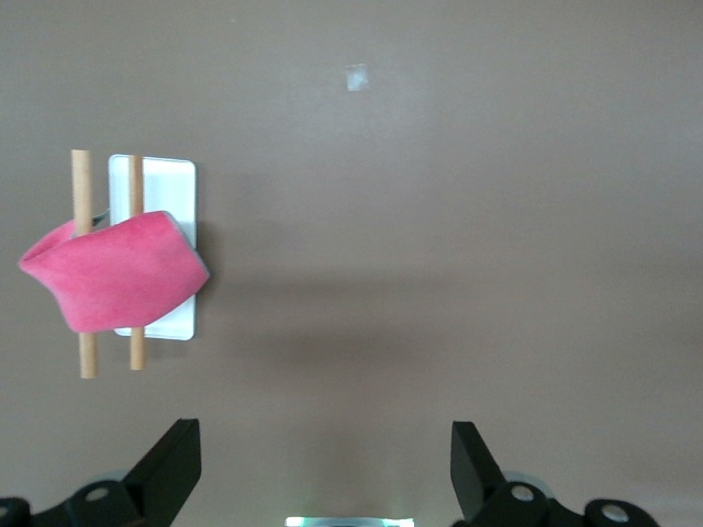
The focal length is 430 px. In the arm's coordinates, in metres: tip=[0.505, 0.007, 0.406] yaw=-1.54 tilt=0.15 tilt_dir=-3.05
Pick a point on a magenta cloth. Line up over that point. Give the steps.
Magenta cloth: at (110, 272)
Spot straight below the gripper: (343, 242)
Gap right in the picture ≈ -0.237 m
Gap up in the picture ≈ -0.002 m
Picture right, in the arm's axes = (cos(yaw), sin(yaw)) = (cos(-1.54), sin(-1.54)) = (0.031, -1.000)
Picture up, in the arm's axes = (-sin(yaw), cos(yaw)) = (1.000, 0.031)
Move = gap right × picture right + gap up × picture up = -0.237 × (0.031, -1.000) + (-0.002) × (1.000, 0.031) = (-0.009, 0.237) m
Target = tip + move = (0.505, 0.007) + (-0.009, 0.237) = (0.496, 0.244) m
Length of the move = √((-0.009)² + 0.237²) = 0.237 m
Already lined up (within 0.02 m)? 0.237 ≥ 0.02, so no
